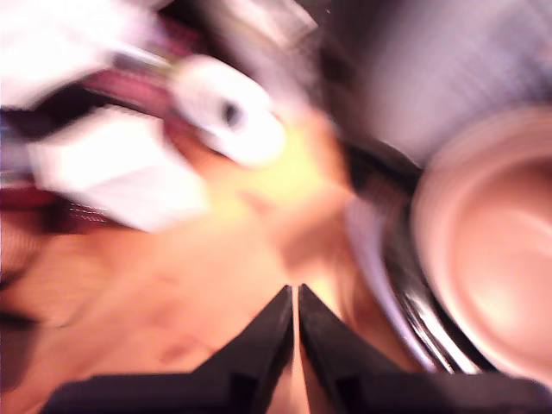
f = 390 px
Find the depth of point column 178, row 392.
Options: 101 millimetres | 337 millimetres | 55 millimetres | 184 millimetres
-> 55 millimetres
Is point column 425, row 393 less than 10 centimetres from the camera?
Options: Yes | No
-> Yes
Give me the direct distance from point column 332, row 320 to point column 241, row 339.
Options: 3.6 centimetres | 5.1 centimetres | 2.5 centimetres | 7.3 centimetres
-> 2.5 centimetres
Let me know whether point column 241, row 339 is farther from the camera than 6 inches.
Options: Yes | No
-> No
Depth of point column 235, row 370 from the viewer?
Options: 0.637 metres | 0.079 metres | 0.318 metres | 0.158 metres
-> 0.079 metres
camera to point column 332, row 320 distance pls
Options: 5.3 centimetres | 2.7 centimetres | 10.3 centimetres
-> 10.3 centimetres
